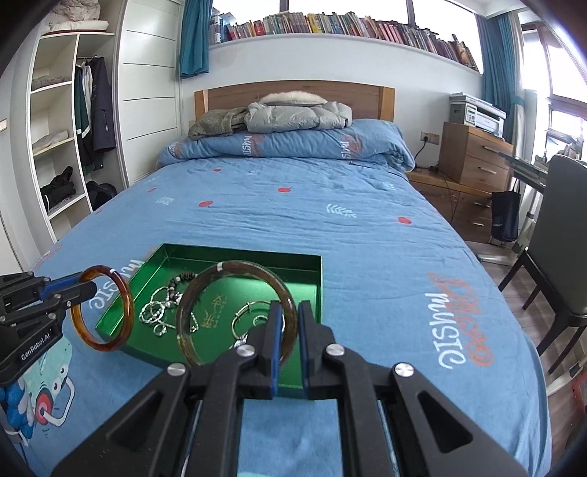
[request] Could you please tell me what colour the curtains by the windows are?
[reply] Blue, with a teal tint.
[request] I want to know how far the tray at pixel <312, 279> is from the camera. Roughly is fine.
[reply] around 36 centimeters
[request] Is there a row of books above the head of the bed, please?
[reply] Yes, there is.
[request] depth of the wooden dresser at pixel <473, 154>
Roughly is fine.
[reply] around 104 centimeters
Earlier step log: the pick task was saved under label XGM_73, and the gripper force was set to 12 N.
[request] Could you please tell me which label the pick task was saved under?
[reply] The pick task was saved under the label XGM_73.
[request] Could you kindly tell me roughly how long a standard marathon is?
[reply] About 42.2 kilometres.
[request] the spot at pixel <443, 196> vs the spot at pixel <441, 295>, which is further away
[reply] the spot at pixel <443, 196>
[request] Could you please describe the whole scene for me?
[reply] This is a bedroom with a large bed in the middle, with shelves and hanging clothes on the left and wooden furniture and a chair on the right. A tray holding some jewellery-like items lies on the bed, and black robotic gripper parts reach in from the left and bottom edges along with ring-shaped objects. A long row of books stands on a ledge above the headboard.
